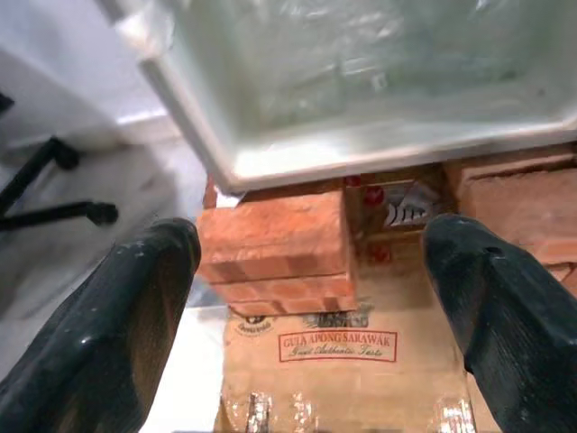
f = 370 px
Which is more close to camera, the surface at (151, 52) or the surface at (345, 53)?
(A) the surface at (151, 52)
(B) the surface at (345, 53)
(A) the surface at (151, 52)
Along the viewing direction, how far away is the surface at (163, 336)?
(A) 1.4cm
(B) 2.4cm
(C) 7.7cm
(D) 4.3cm
(C) 7.7cm
What's the camera's distance to the surface at (480, 278)?
(A) 3.5cm
(B) 14.8cm
(C) 7.2cm
(D) 1.7cm
(C) 7.2cm
Is it the surface at (87, 195) or the surface at (315, 228) that's farther from the camera?
(A) the surface at (87, 195)
(B) the surface at (315, 228)
(A) the surface at (87, 195)
How much distance separates the camera from the surface at (234, 118)?
(A) 31.3cm
(B) 46.1cm
(B) 46.1cm
how far is the surface at (163, 336) from the surface at (151, 52) in real life
(A) 30.9cm
(B) 160.8cm
(C) 53.5cm
(D) 92.8cm
(A) 30.9cm
